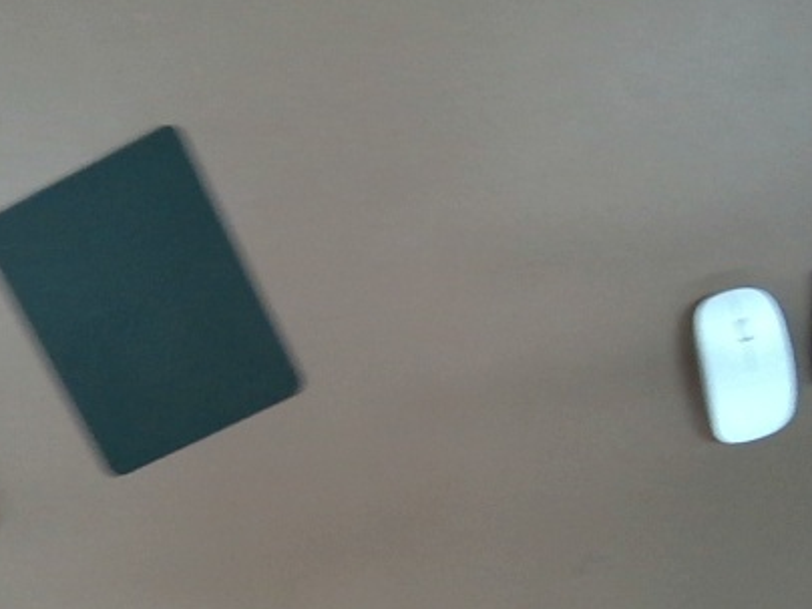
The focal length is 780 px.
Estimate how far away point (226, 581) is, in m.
0.604
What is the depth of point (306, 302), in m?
0.555
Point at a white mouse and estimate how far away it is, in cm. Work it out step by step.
Pixel: (738, 324)
Edges: (733, 289), (761, 437)
Span in pixels = sqrt((761 - 733)^2 + (437 - 289)^2) = 151 px
Actual span: about 11.1 cm
Distance from the camera = focal length * actual span / span in pixels = 780 * 11.1 / 151 = 57.3 cm
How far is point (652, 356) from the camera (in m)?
0.563
